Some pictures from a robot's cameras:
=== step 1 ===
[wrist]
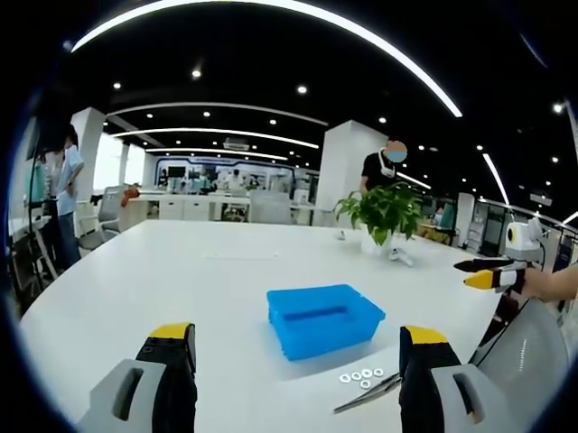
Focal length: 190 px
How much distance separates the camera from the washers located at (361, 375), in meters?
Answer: Its depth is about 0.20 m.
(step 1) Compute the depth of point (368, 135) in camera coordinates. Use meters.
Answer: It's about 2.94 m away.
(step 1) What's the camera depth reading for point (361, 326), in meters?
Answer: Depth: 0.25 m.
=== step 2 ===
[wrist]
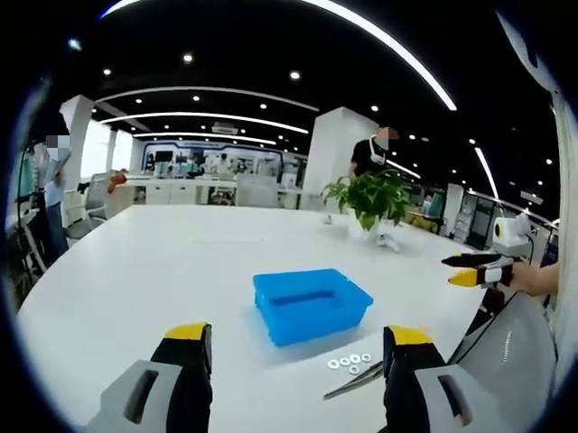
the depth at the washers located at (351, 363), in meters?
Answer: Around 0.21 m.
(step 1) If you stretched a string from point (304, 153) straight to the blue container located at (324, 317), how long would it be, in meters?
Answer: I'd say 5.31 m.
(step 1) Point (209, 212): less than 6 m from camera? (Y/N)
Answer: Y
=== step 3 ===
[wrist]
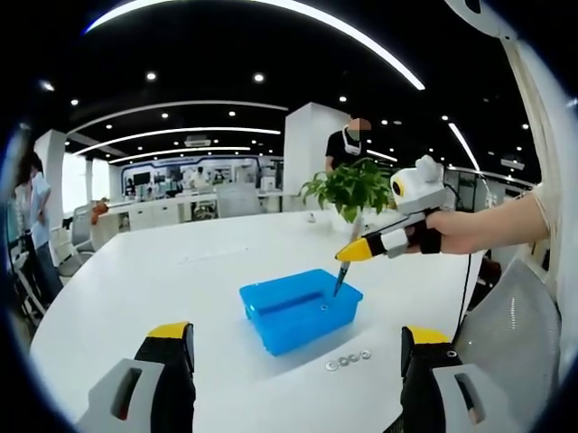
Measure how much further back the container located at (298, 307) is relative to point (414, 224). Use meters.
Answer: My estimate is 0.12 m.
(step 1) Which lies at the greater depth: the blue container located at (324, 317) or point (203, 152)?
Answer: Point (203, 152), it's more distant.
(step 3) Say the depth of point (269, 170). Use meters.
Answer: Approximately 4.98 m.
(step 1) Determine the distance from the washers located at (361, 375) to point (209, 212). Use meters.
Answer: The distance is about 2.79 m.
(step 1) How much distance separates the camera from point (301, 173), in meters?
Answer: 5.18 m, roughly.
